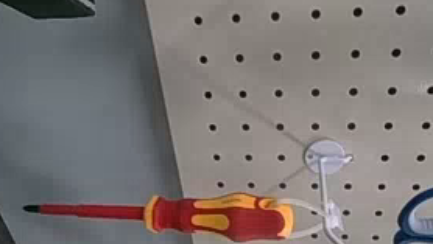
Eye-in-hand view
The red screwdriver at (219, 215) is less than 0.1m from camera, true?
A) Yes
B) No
B)
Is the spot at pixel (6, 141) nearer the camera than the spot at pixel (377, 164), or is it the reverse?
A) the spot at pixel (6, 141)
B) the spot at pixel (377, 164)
B)
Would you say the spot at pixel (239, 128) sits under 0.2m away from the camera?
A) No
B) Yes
A)
